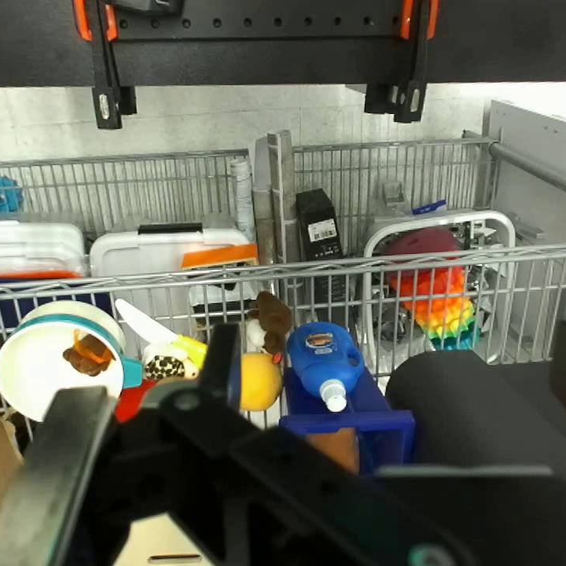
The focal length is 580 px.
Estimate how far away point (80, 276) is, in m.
1.014
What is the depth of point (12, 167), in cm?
116.9
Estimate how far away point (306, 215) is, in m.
1.118
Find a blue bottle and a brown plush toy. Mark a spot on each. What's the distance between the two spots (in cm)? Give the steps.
Blue bottle: pixel (326, 358), depth ≈ 59.8 cm
Brown plush toy: pixel (270, 323), depth ≈ 62.2 cm
Difference in the image plane ≈ 6.9 cm
Depth difference = 62.2 - 59.8 = 2.4 cm
Straight-line distance = √(difference in the image plane² + depth difference²) = √(6.9² + 2.4²) = 7.3 cm
